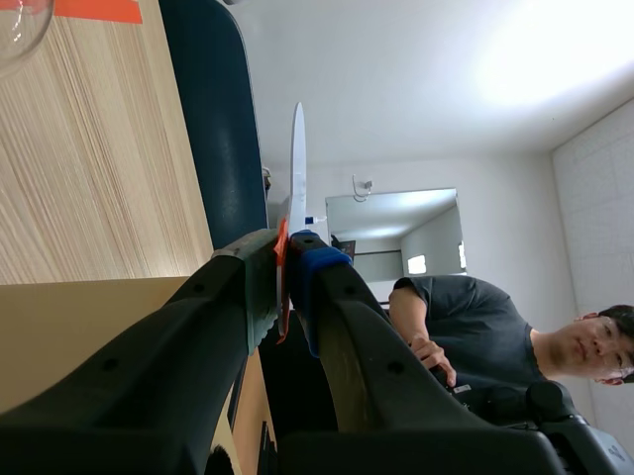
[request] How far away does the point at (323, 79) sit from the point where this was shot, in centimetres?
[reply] 180 cm.
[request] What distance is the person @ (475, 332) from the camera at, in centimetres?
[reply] 106 cm.
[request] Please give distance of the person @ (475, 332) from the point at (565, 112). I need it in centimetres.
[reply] 183 cm.
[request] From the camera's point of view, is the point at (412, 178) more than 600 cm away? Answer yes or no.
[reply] No.
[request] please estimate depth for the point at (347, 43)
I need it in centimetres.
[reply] 154 cm.
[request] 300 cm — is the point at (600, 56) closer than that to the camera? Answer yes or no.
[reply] Yes.
